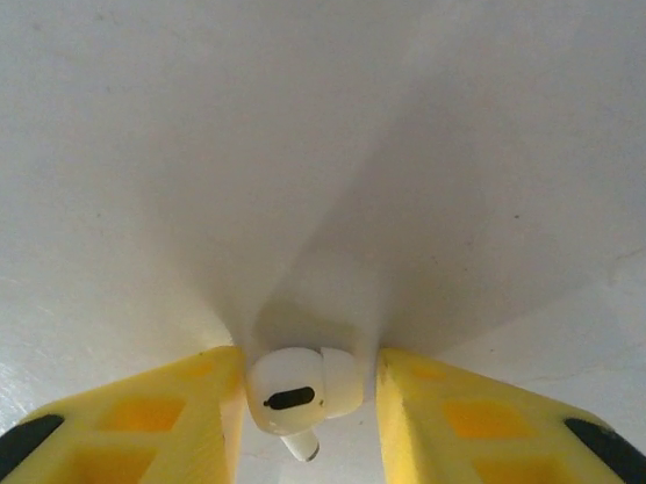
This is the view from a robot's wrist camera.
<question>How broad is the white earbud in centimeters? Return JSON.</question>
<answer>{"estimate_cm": 2.0}</answer>
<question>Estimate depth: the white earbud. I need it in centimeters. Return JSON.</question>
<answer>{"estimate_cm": 8.3}</answer>
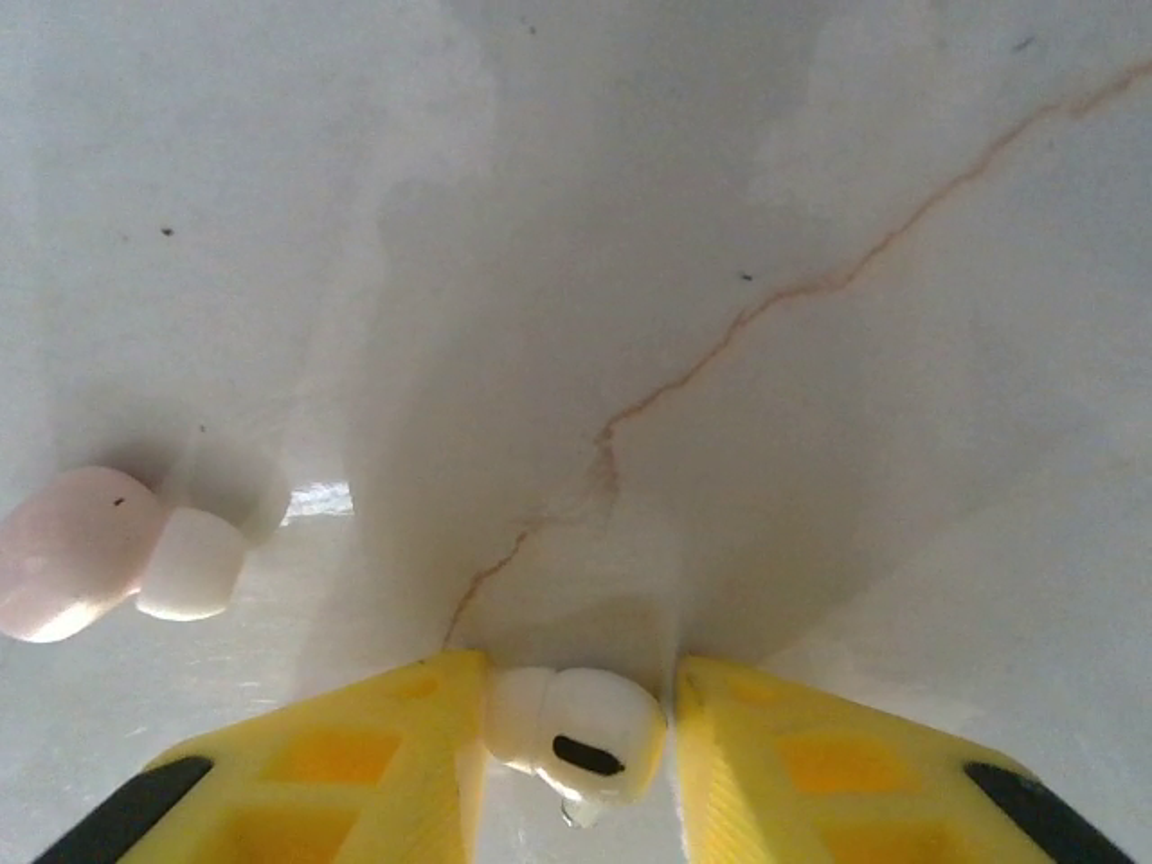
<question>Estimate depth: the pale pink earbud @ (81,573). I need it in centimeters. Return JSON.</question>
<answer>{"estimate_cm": 7.1}</answer>
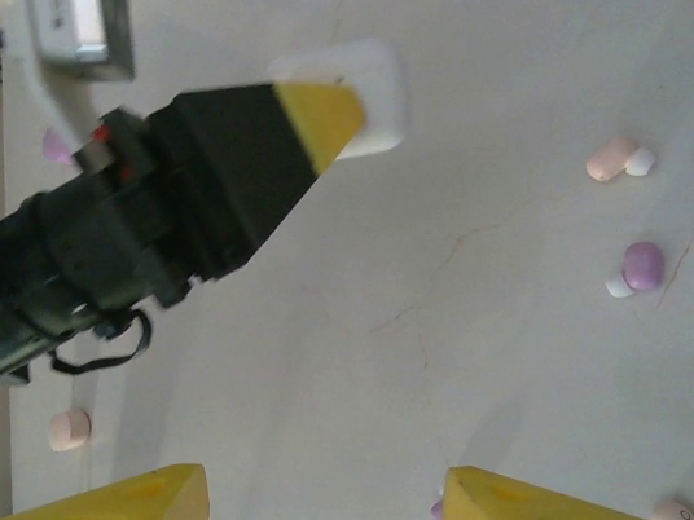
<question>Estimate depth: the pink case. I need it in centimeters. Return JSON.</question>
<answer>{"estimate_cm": 54.9}</answer>
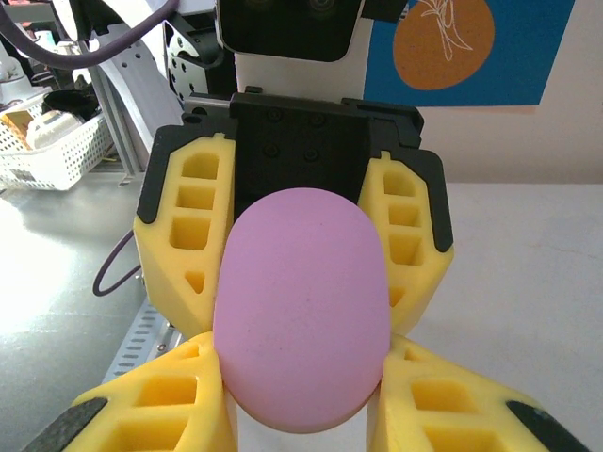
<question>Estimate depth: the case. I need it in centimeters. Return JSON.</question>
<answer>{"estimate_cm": 8.2}</answer>
